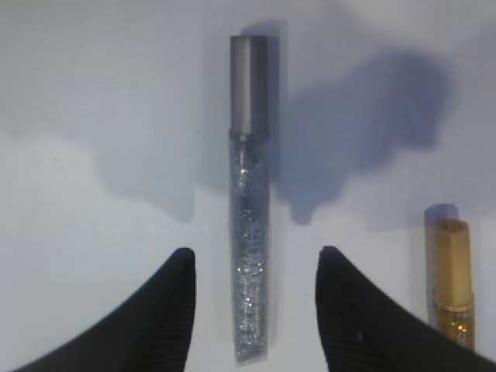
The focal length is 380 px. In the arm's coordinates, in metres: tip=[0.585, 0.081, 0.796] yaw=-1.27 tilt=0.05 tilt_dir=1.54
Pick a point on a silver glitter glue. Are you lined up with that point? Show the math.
Silver glitter glue: at (250, 232)
Where the gripper would land: (258, 235)
Offset right in the picture ~ -0.003 m
Offset up in the picture ~ 0.001 m
Picture right, in the arm's axes = (cos(yaw), sin(yaw)) = (cos(-1.27), sin(-1.27)) = (0.296, -0.955)
Picture up, in the arm's axes = (-sin(yaw), cos(yaw)) = (0.955, 0.296)
Move = offset right * picture right + offset up * picture up = -0.003 * (0.296, -0.955) + 0.001 * (0.955, 0.296) = (0.000, 0.003) m
Target = tip + move = (0.585, 0.081) + (0.000, 0.003) = (0.585, 0.084) m
Distance to move = sqrt(0.000**2 + 0.003**2) = 0.003 m
Lined up (within 0.02 m)? 0.003 < 0.02, so yes
